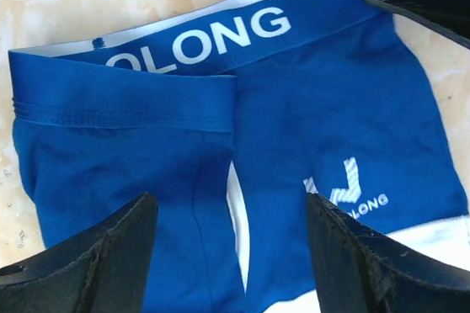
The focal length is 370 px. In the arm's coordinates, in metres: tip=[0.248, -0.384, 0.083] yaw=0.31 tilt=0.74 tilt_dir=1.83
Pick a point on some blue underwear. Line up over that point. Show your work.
Blue underwear: at (272, 82)
Spot straight below the gripper: (225, 176)
Error right in the picture ≈ 0.026 m
Error up in the picture ≈ 0.052 m
Picture right, in the arm's axes = (cos(yaw), sin(yaw)) = (cos(0.31), sin(0.31)) = (0.952, 0.305)
Picture up, in the arm's axes = (-sin(yaw), cos(yaw)) = (-0.305, 0.952)
Move = error right * picture right + error up * picture up = 0.026 * (0.952, 0.305) + 0.052 * (-0.305, 0.952) = (0.009, 0.057) m
Goal = tip + move = (0.248, -0.384) + (0.009, 0.057) = (0.257, -0.327) m
Distance to move = sqrt(0.009^2 + 0.057^2) = 0.058 m
Lined up already (within 0.02 m)? 0.058 >= 0.02, so no
